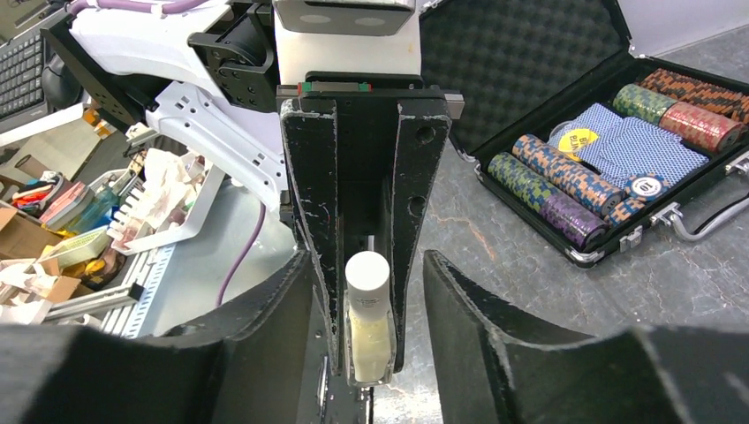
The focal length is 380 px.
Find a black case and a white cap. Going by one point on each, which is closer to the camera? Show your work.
Black case: at (534, 57), depth ≈ 54.5 cm
White cap: at (367, 267), depth ≈ 13.6 cm
Compare the depths: 13.6 < 54.5
Closer to the camera: white cap
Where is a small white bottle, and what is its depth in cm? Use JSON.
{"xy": [370, 331], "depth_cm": 15.2}
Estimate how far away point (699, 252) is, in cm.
39.3
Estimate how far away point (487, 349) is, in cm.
6.6
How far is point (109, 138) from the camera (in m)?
3.908
